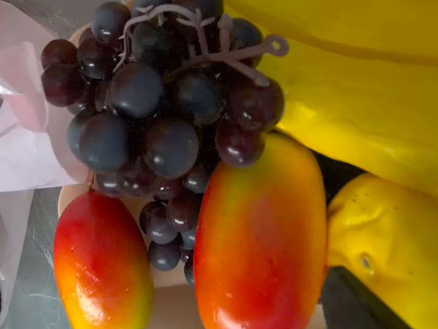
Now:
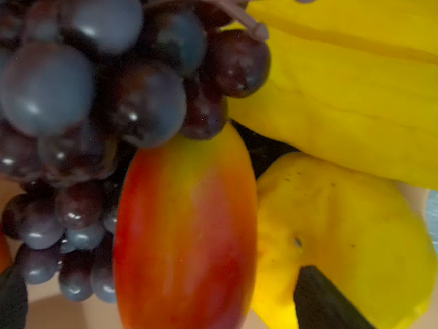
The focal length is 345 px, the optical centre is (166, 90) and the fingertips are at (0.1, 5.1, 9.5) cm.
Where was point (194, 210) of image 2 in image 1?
[239, 224]
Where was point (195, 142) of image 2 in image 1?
[240, 168]
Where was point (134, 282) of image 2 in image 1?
[201, 276]
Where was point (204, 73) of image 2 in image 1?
[230, 115]
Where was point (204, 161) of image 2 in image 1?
[251, 183]
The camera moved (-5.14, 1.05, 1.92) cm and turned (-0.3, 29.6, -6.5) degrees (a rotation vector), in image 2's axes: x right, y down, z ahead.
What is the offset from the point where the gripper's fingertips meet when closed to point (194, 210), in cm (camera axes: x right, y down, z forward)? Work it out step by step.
Match in image 1: (239, 224)
Lens distortion: small
Without the rotation = (239, 224) rotated by (0.3, -29.6, 6.5) degrees = (40, 224)
Disparity in x = 40 - 194 = -154 px
Pixels from centre = 40 - 166 = -126 px
Depth = (focal length · move right - pixels from centre · move ahead) / disparity = (345 · (-5.14) - (-126) · 1.92) / (-154) = (-1773.3 - (-241.92)) / (-154) = -1531.38 / (-154) = 9.9 cm
Right of the camera ≈ 0.8 cm
Down from the camera ≈ 3.2 cm
Offset = (right, down, depth) - fingertips = (0.8, 3.2, 9.9) - (0.1, 5.1, 9.5) = (0.7, -1.9, 0.4) cm
Would closing now pinch that exact spot? maybe
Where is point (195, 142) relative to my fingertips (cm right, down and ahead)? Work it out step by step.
Match in image 1: (240, 168)
Lens distortion: small
Without the rotation = (240, 168) rotated by (0.3, -29.6, 6.5) degrees = (48, 166)
Disparity in x = 48 - 195 = -147 px
Pixels from centre = 48 - 166 = -118 px
Depth = (focal length · move right - pixels from centre · move ahead) / disparity = (345 · (-5.14) - (-118) · 1.92) / (-147) = (-1773.3 - (-226.56)) / (-147) = -1546.74 / (-147) = 10.5 cm
Right of the camera = (x - centre x) · depth / focal length = (195 - 166) · 10.5 / 345 = 0.9 cm
Down from the camera = (y - centre y) · depth / focal length = (142 - 90) · 10.5 / 345 = 1.6 cm
Offset = (right, down, depth) - fingertips = (0.9, 1.6, 10.5) - (0.1, 5.1, 9.5) = (0.8, -3.5, 1.0) cm
Would closing now pinch that exact spot? no
